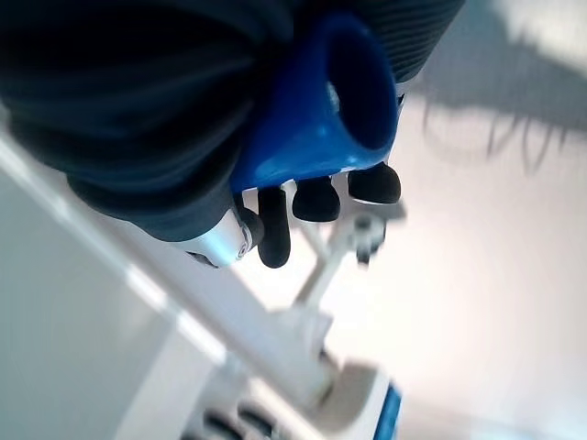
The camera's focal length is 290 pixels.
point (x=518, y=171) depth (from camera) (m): 0.526
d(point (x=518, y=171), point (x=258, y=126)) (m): 0.639
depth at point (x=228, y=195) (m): 0.073
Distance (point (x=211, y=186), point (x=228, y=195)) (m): 0.013
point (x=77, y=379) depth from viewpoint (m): 0.158
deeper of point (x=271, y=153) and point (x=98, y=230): point (x=98, y=230)
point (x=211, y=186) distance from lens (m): 0.060
